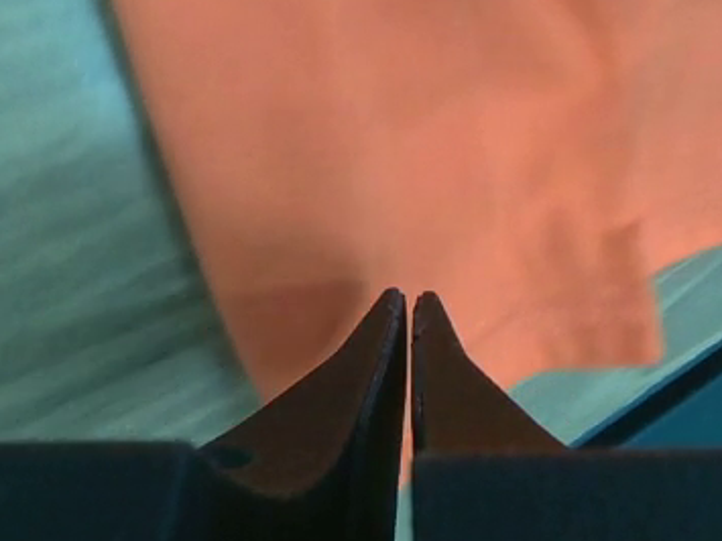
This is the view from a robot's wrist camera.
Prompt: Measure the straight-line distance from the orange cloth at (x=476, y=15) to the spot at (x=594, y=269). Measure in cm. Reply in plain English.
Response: That's roughly 7.5 cm.

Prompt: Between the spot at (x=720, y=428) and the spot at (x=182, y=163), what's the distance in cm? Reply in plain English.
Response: Straight line: 23.1 cm.

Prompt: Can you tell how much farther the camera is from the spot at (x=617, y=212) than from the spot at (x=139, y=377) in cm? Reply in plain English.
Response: Something like 4.5 cm.

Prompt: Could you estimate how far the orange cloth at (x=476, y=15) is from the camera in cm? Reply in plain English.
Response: The depth is 16.4 cm.

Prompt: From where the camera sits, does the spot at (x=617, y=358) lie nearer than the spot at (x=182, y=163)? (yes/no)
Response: no

